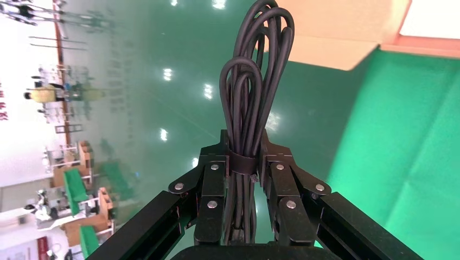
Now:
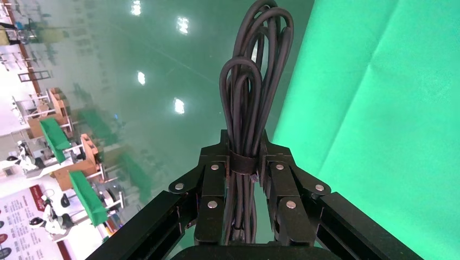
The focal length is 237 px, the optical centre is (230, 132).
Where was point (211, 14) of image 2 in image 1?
hidden
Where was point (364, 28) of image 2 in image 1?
[398, 149]
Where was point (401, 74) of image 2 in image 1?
[441, 196]
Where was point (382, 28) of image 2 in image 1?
[416, 151]
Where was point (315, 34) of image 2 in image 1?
[350, 146]
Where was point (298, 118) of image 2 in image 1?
hidden
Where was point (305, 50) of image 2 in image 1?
[341, 158]
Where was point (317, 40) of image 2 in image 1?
[352, 151]
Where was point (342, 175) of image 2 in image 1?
out of view
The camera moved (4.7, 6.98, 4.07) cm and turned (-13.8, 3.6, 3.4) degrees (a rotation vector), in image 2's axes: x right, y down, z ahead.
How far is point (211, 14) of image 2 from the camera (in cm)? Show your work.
Same point in image 1: hidden, so can't triangulate
Depth ~ 52.4 cm
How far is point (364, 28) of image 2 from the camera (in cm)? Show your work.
Same point in image 1: (398, 149)
Lens distortion: small
With the camera's turn undone = (398, 149) rotated by (13.8, -3.6, -3.4) degrees = (378, 83)
Shift in y = 83 - 28 = 55 px
Pixels from centre = 83 - 132 = -49 px
Depth = (focal length * move down - pixels from centre * move ahead) / shift = (237 * 6.98 - (-49) * 4.07) / 55 = (1654.26 - (-199.43)) / 55 = 1853.69 / 55 = 33.7 cm
